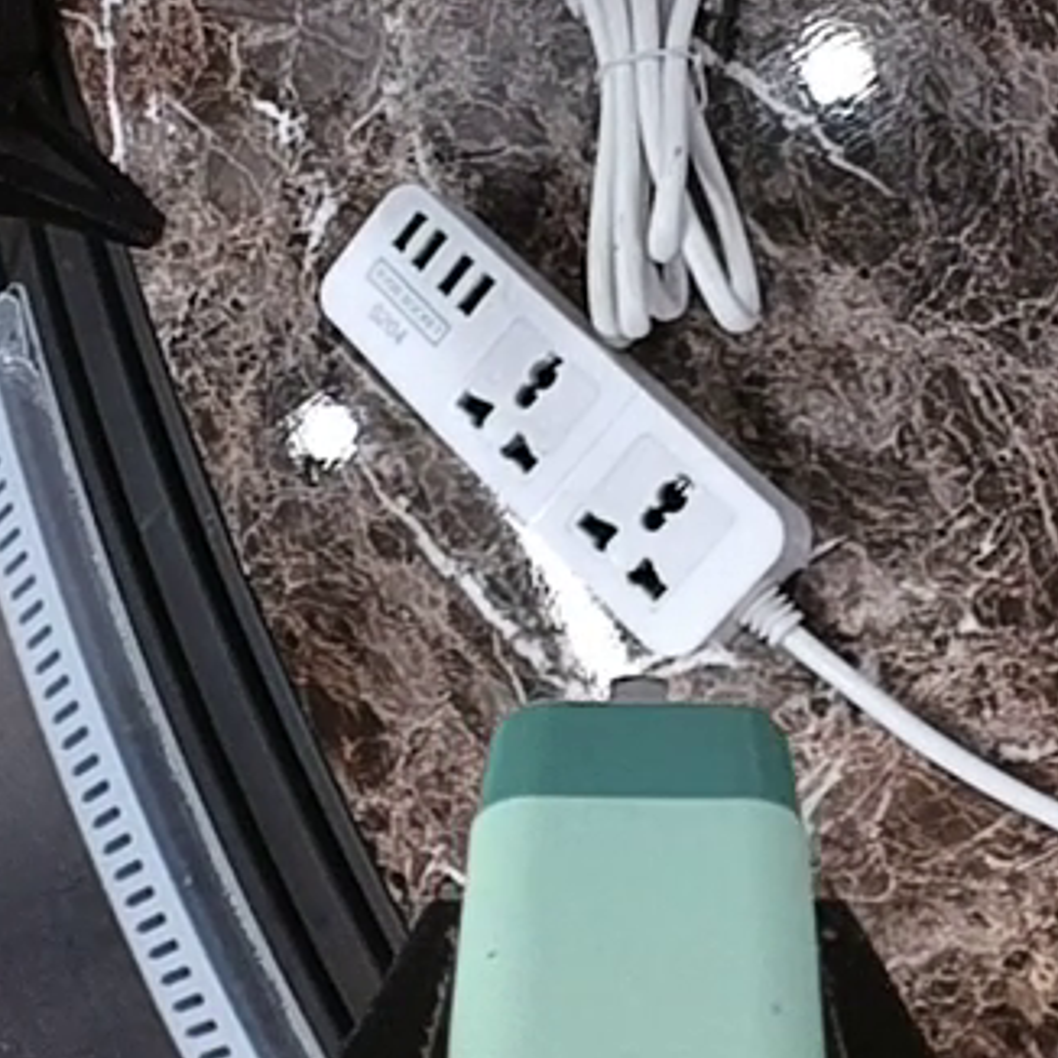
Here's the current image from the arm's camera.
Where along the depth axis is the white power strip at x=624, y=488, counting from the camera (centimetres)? 28.7 cm
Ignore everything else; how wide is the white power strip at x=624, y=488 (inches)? 2.0 in
